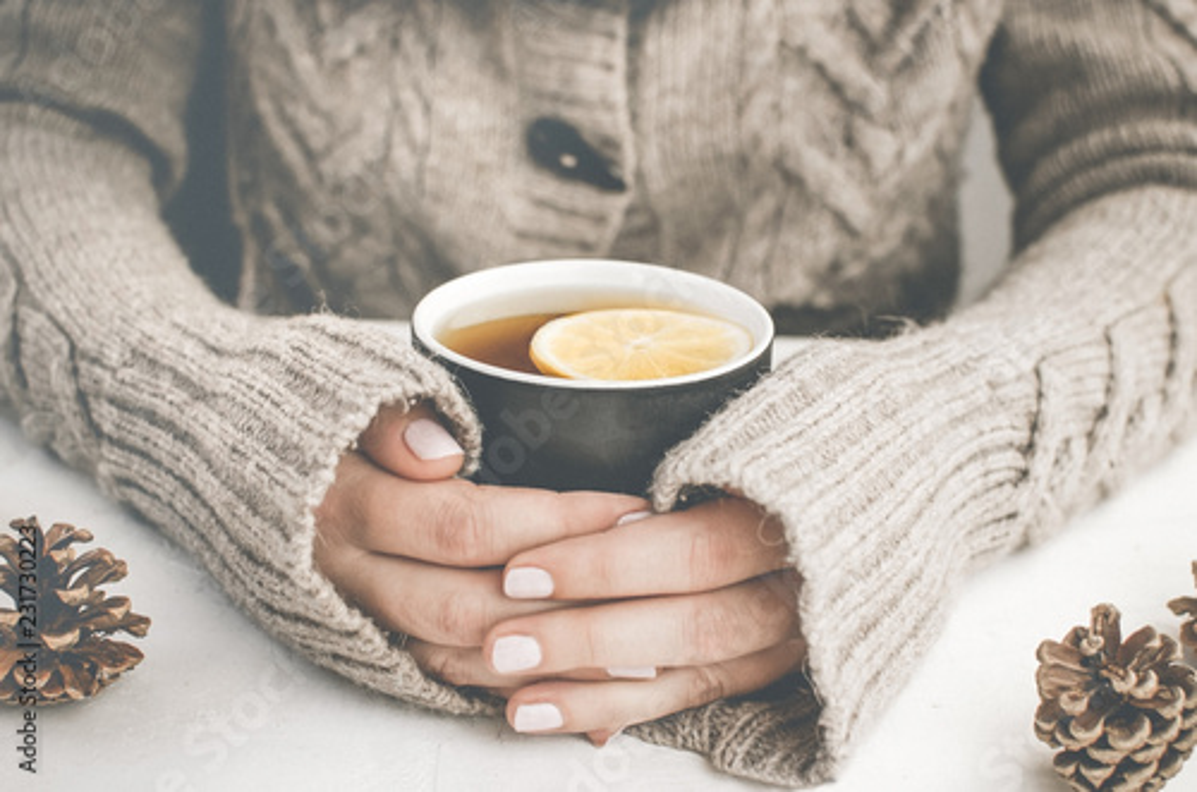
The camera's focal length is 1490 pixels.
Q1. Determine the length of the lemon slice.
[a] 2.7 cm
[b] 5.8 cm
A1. [b] 5.8 cm

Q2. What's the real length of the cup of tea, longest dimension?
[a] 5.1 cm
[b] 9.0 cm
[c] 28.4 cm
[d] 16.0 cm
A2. [b] 9.0 cm

